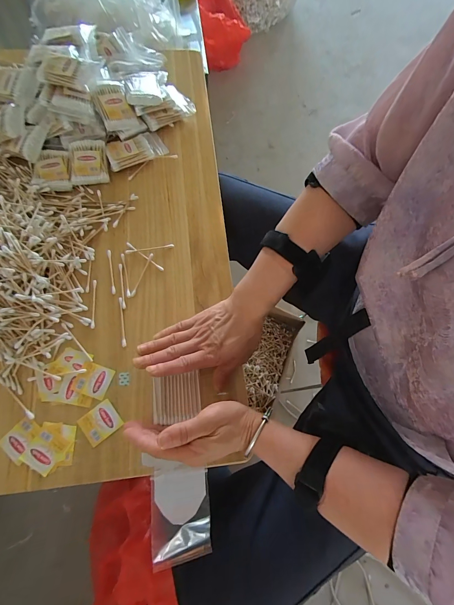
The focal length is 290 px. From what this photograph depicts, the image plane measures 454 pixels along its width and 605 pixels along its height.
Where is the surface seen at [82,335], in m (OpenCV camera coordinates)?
(-0.198, 0.045, 0.397)

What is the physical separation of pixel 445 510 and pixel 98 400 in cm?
36.8

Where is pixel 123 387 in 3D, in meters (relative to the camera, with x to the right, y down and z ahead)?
(-0.137, 0.111, 0.381)

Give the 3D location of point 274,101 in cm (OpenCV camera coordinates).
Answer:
(20.1, -84.8, 121.7)

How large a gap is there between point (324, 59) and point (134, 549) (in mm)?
1836

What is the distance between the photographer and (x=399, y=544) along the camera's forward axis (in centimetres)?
22.7

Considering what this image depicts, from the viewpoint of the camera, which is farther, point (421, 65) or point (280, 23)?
point (280, 23)

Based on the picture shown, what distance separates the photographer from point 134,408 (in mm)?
373

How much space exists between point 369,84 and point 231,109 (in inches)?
24.81

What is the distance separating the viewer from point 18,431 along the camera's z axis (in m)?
0.353

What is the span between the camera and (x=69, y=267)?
0.416m

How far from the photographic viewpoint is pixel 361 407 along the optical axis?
1.277ft

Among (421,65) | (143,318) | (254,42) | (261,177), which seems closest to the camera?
(421,65)

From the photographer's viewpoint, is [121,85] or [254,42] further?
[254,42]

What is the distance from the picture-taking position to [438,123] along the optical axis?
20.3cm

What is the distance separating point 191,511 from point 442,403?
291mm

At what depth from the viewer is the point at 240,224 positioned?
597mm

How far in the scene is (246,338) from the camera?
1.178ft

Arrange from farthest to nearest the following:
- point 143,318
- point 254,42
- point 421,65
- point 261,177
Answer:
1. point 254,42
2. point 261,177
3. point 143,318
4. point 421,65

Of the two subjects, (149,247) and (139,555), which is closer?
(149,247)

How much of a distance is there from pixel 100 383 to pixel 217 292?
7.97 inches

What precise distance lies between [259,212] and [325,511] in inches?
18.85

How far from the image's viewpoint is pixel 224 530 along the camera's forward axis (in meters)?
0.398
